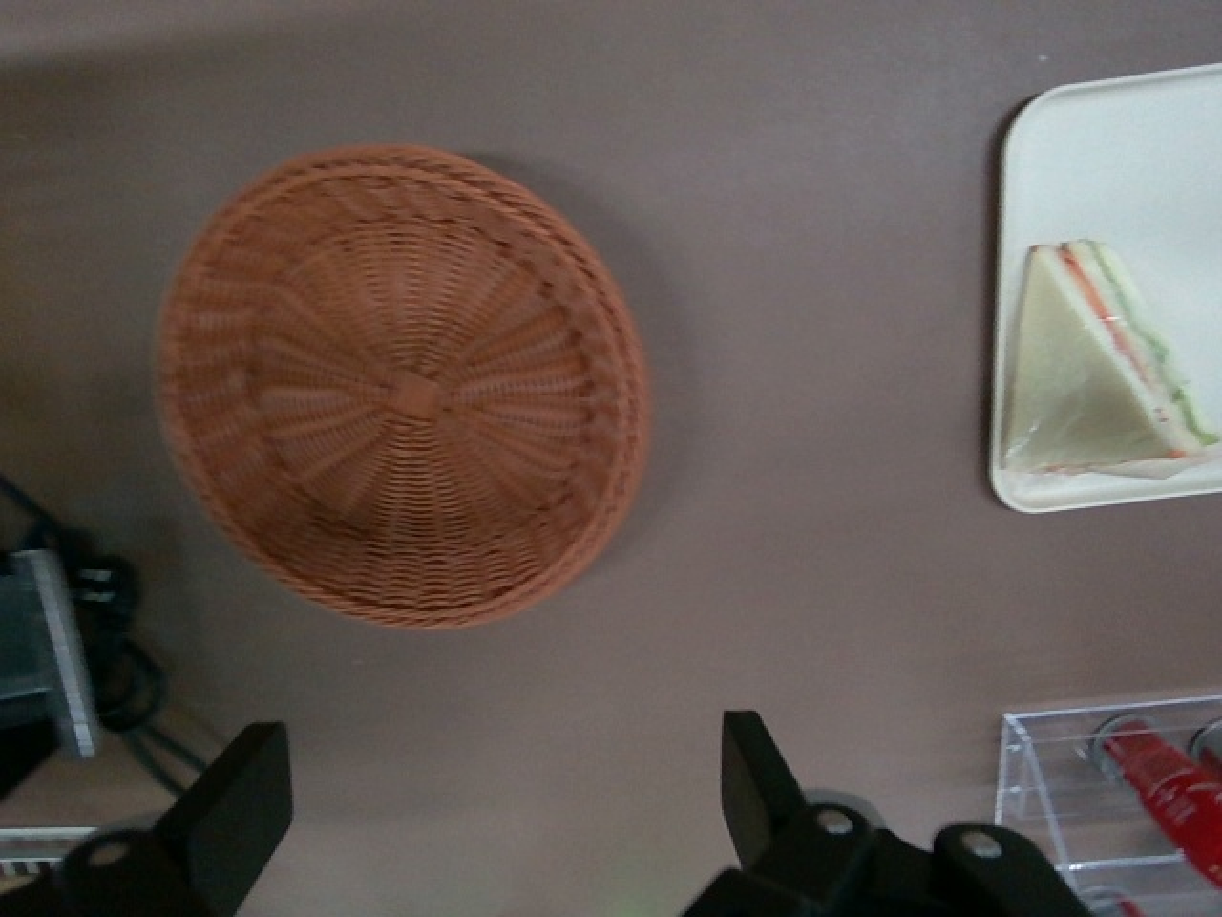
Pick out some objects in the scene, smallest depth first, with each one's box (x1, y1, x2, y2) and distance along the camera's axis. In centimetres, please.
white rectangular tray: [991, 65, 1222, 512]; 44.3 cm
wrapped triangle sandwich: [1004, 241, 1218, 476]; 47.1 cm
brown wicker basket: [158, 147, 649, 627]; 48.2 cm
red can: [1090, 716, 1222, 886]; 49.8 cm
clear plastic container: [995, 695, 1222, 917]; 60.2 cm

